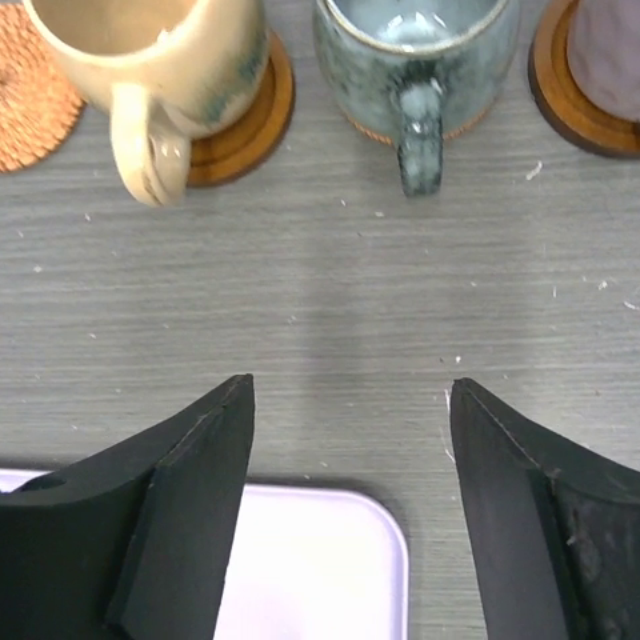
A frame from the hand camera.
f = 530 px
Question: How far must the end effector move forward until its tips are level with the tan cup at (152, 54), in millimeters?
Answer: approximately 136 millimeters

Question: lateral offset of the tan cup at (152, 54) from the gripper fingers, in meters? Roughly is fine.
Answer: left: 0.08 meters

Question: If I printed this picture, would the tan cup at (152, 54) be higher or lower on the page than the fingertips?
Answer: higher

